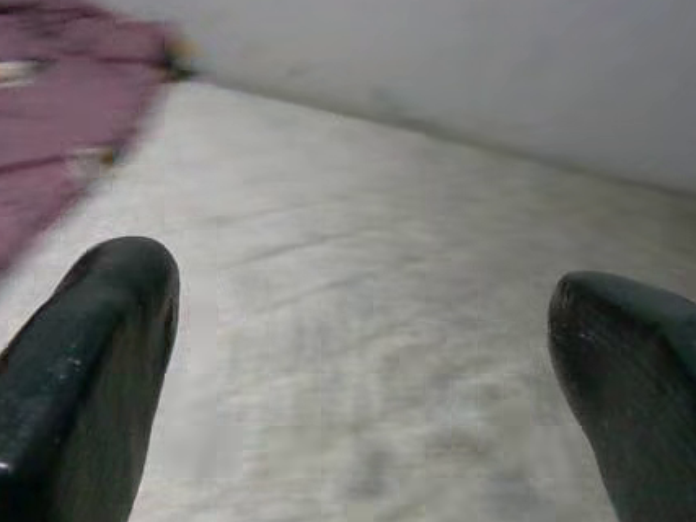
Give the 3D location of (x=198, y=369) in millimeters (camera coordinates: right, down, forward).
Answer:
(-146, 105, 643)

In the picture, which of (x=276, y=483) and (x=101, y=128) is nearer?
(x=276, y=483)

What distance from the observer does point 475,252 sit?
3.259 ft

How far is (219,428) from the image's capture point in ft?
1.926

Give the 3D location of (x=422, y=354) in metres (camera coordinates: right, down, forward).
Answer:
(0.084, 0.105, 0.750)

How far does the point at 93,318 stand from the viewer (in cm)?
7.2

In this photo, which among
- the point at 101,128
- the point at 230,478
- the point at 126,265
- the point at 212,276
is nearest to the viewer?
the point at 126,265

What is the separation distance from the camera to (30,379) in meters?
0.063

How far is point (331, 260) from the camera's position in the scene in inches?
34.41

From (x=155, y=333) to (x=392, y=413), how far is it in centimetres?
58.8

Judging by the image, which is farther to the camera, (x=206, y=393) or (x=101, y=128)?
(x=101, y=128)

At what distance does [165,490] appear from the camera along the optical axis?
52.1 centimetres

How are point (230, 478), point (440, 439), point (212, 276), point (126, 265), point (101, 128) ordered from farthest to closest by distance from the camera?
point (101, 128), point (212, 276), point (440, 439), point (230, 478), point (126, 265)

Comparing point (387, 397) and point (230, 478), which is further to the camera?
point (387, 397)

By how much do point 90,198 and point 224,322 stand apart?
29.6 centimetres

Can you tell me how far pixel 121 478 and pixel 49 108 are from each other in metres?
1.030

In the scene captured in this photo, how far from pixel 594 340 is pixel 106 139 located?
0.968 metres

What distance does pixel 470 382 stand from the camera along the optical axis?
28.82 inches

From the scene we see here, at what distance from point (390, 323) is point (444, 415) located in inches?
5.72

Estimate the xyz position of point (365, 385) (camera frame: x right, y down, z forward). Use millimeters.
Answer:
(18, 127, 683)

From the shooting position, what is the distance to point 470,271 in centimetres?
94.1

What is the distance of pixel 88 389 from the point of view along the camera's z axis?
6.4cm

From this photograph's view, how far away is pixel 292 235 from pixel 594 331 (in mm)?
822
